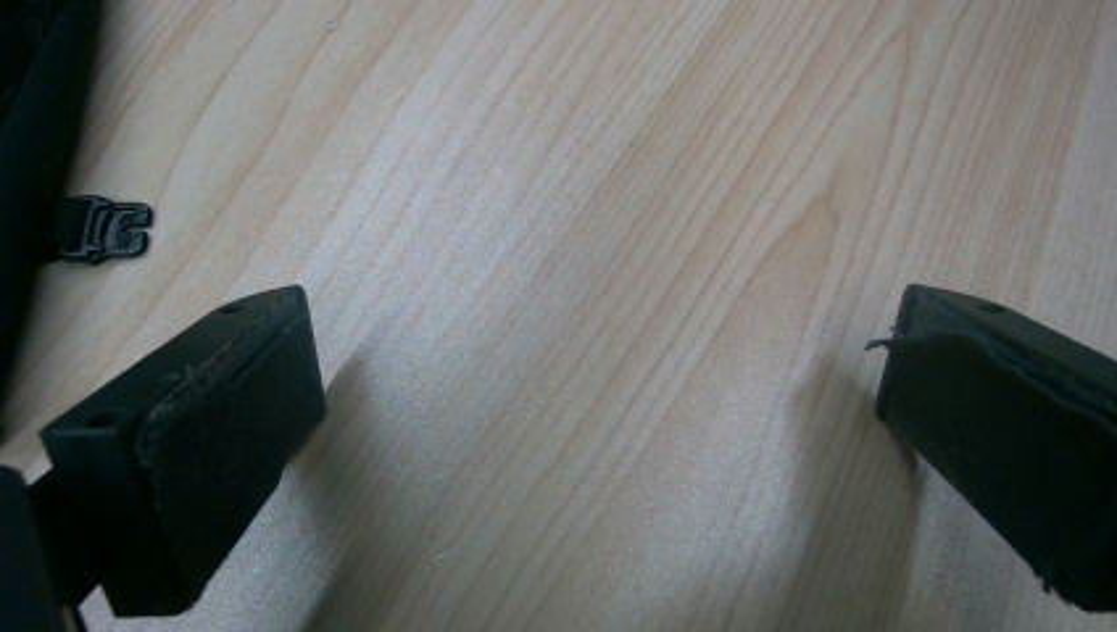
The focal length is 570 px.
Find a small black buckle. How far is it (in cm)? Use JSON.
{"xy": [101, 227], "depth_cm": 10.6}
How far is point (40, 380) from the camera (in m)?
0.097
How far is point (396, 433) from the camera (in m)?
0.094
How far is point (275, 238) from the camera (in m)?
0.108
